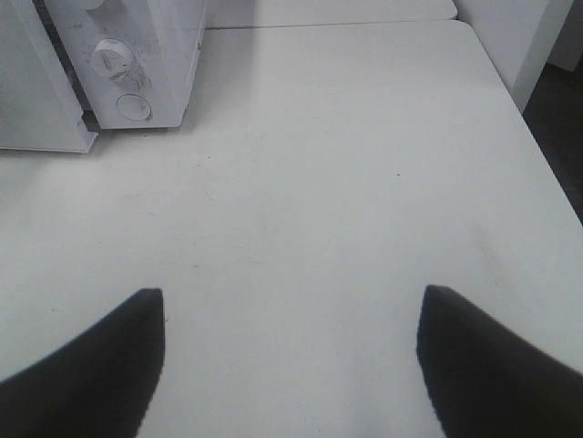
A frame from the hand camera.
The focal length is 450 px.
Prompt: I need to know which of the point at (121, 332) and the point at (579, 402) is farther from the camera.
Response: point at (121, 332)

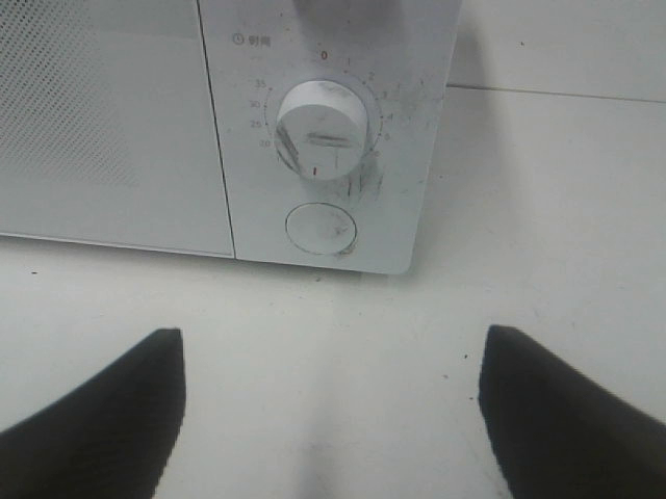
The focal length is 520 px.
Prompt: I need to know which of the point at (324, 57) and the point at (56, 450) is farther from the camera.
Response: point at (324, 57)

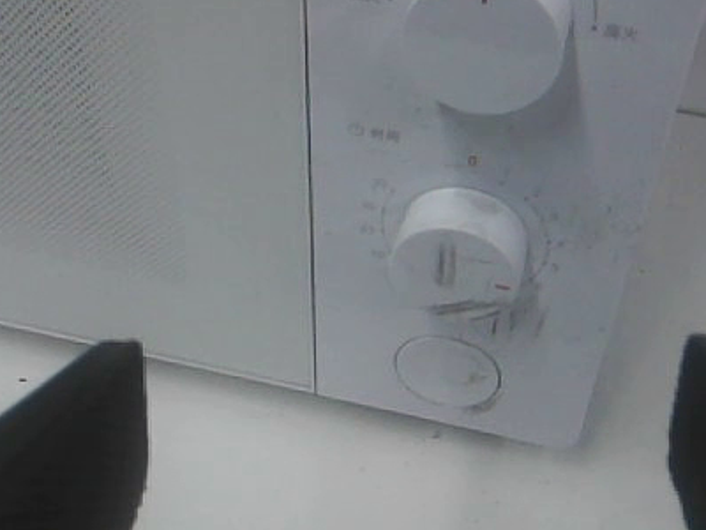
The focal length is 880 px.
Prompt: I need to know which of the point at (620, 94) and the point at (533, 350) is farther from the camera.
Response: point at (533, 350)

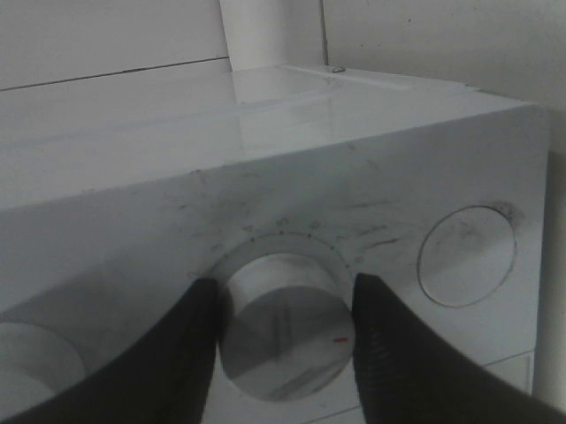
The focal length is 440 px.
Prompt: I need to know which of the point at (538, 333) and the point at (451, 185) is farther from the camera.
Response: point at (538, 333)

